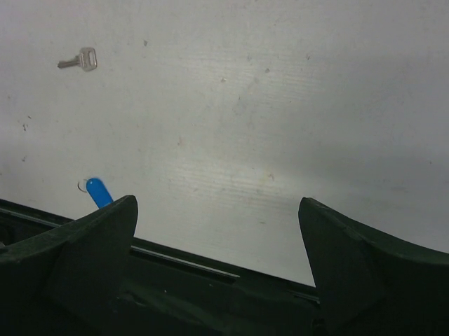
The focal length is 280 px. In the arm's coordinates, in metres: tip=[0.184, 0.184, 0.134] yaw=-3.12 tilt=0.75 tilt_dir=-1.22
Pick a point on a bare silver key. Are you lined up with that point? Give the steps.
Bare silver key: pixel (85, 59)
Going straight down, the gripper lands at: (258, 165)
Error right in the image ≈ -0.199 m
Error up in the image ≈ 0.111 m
Image right, in the arm's axes = (cos(yaw), sin(yaw)) = (cos(-3.12), sin(-3.12)) = (-1.000, -0.022)
Image up, in the arm's axes = (-sin(yaw), cos(yaw)) = (0.022, -1.000)
Move = error right * image right + error up * image up = -0.199 * (-1.000, -0.022) + 0.111 * (0.022, -1.000) = (0.201, -0.107) m
New position = tip + move = (0.184, 0.184) + (0.201, -0.107) = (0.385, 0.077) m
Length of the move = sqrt(0.201^2 + (-0.107)^2) = 0.228 m
Lined up (within 0.02 m)? 0.228 >= 0.02, so no
